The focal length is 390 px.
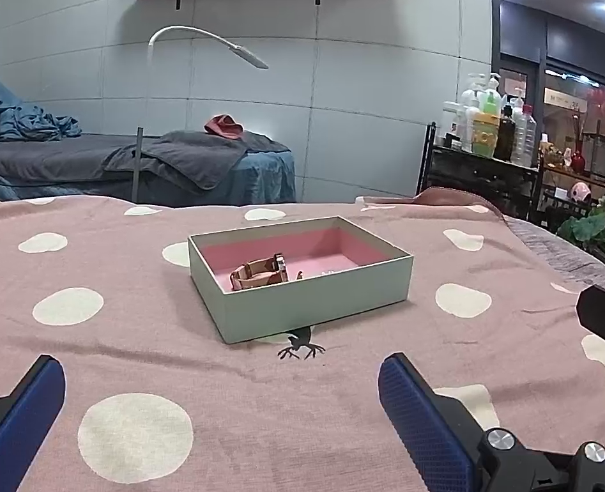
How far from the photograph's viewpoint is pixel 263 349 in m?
0.312

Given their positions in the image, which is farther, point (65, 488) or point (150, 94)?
point (150, 94)

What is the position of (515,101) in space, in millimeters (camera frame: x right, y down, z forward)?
(679, -427, 1029)

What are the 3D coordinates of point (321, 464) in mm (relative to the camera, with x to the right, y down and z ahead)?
(15, 120, 195)

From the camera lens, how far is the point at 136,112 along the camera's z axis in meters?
1.793

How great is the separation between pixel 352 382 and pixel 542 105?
4.974 meters

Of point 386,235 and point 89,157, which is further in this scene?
point 89,157

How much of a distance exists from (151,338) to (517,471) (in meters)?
0.290

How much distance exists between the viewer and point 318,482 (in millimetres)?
183

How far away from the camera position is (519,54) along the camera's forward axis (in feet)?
12.017

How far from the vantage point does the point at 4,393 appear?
7.55 inches

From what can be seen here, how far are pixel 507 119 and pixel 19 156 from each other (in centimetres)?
170.3

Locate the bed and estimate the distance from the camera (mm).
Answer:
(93, 343), 271 mm

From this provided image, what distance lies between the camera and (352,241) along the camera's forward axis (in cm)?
48.4

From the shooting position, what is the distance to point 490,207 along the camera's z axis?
70.2 cm

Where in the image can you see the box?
(301, 279)

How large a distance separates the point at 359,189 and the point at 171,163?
0.855 meters

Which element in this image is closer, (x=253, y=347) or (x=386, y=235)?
(x=253, y=347)

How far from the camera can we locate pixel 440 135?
3.830ft
